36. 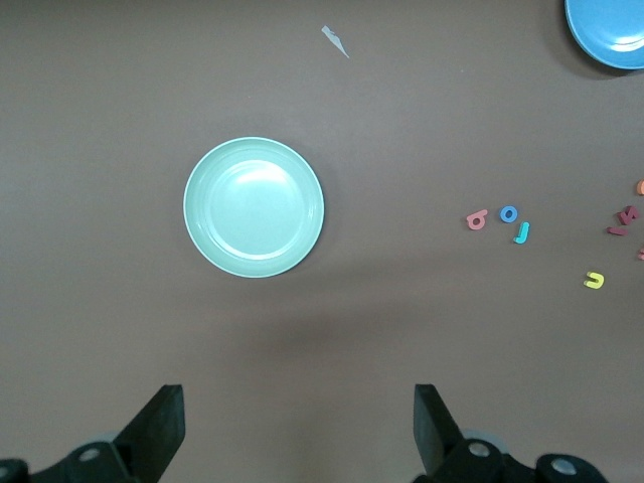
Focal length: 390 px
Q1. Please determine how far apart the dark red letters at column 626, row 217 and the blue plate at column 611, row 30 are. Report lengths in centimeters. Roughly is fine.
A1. 27

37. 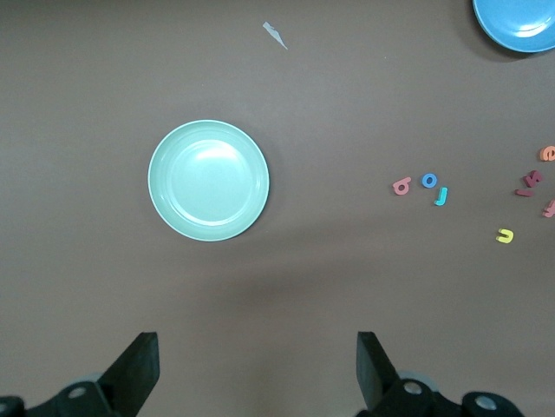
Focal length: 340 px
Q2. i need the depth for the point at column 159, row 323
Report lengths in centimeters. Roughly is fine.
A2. 61

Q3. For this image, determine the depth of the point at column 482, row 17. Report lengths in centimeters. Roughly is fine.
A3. 53

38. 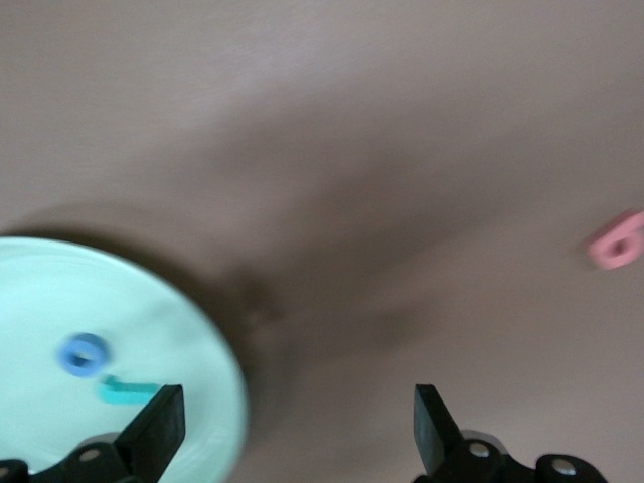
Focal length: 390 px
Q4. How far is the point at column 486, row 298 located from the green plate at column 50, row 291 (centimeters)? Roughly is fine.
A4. 25

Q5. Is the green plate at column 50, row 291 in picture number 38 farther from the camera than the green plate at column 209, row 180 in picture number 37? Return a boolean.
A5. False

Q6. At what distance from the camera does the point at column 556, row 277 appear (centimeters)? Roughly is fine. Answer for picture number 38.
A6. 23

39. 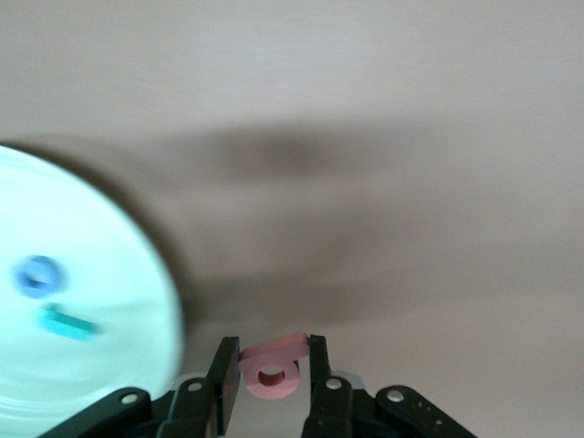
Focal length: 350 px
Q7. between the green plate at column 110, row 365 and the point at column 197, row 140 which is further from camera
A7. green plate at column 110, row 365

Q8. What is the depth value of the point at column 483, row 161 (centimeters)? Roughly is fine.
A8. 20

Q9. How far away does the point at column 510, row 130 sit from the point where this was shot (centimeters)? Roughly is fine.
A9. 20

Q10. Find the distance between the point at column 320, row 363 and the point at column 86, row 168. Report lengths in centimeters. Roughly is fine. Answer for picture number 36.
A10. 45

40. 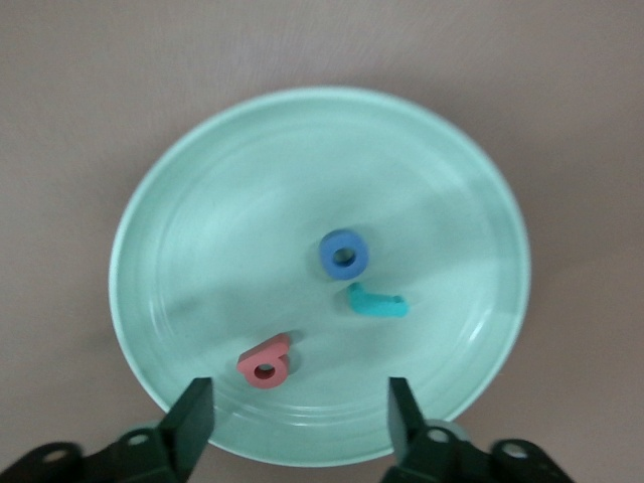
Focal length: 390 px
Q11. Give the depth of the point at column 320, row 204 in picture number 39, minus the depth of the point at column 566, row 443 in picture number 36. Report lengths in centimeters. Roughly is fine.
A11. -43

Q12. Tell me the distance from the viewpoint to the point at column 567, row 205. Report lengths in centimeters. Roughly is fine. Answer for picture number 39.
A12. 21

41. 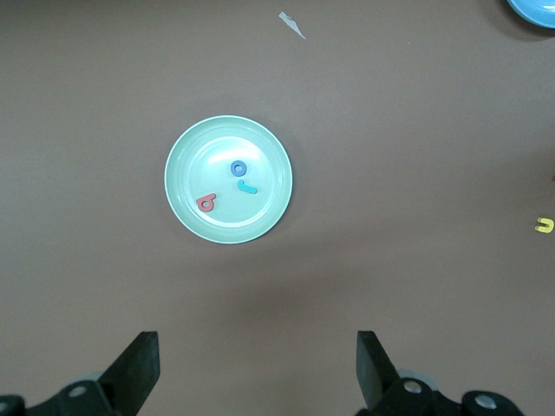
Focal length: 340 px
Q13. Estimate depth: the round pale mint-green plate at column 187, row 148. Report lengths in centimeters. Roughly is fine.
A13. 52

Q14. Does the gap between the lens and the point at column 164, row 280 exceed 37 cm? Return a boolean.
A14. True

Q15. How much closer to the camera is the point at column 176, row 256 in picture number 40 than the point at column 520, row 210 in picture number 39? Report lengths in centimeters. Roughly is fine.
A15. 3

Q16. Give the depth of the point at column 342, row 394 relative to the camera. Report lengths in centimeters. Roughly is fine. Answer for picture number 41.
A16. 59

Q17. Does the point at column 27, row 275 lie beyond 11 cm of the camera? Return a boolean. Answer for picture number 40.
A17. True

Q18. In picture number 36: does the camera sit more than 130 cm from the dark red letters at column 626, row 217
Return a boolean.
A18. False

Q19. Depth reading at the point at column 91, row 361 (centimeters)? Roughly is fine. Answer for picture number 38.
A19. 22

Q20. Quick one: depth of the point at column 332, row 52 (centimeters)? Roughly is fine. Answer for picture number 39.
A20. 18

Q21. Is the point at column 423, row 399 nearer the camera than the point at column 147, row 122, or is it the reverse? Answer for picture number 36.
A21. point at column 423, row 399

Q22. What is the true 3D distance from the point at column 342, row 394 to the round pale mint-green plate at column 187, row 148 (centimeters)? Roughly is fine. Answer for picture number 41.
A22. 49

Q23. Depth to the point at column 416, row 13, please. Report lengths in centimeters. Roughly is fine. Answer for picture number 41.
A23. 52

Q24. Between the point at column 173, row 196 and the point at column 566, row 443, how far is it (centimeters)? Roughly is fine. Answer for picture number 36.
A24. 74

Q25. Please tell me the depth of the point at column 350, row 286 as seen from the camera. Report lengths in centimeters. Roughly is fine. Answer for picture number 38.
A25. 23

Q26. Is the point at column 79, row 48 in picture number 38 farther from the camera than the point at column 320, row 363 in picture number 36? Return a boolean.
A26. False

